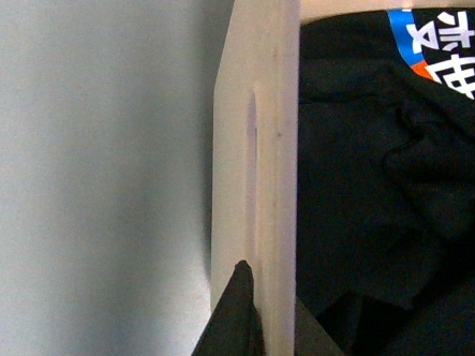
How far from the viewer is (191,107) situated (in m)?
0.283

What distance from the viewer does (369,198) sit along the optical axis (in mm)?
231

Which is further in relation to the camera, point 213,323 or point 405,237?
point 405,237

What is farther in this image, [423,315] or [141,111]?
[141,111]

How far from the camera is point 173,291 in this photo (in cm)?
27.2

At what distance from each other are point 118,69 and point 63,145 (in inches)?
2.46

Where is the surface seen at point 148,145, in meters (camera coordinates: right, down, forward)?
(-0.059, -0.022, 0.282)

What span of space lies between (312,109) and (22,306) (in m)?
0.216

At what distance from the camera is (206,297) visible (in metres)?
0.274

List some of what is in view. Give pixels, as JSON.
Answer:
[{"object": "slot handle", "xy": [251, 146]}]

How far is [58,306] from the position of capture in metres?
0.267

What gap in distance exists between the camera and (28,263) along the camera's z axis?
0.871ft

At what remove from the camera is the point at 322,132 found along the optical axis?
23.2 centimetres

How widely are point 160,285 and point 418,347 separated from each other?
5.98 inches

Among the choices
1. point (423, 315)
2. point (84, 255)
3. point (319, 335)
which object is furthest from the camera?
point (84, 255)

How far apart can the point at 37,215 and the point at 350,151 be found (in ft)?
0.644

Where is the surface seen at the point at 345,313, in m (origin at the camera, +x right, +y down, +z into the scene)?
(0.055, 0.069, 0.218)

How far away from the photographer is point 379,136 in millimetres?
234
